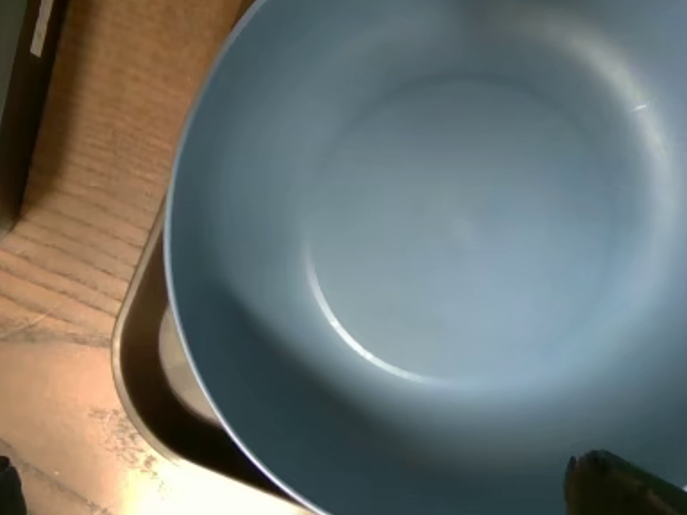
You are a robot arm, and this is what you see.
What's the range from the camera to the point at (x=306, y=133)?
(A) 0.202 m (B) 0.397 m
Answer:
(A)
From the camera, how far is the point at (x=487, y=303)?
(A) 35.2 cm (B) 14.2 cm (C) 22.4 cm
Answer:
(C)
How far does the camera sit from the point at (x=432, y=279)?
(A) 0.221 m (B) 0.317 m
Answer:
(A)
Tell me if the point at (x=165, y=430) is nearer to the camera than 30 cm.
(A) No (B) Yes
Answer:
(B)
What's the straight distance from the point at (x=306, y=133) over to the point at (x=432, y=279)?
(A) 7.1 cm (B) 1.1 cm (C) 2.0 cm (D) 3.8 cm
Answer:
(A)
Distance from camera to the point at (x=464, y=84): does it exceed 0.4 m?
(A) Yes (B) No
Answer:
(B)
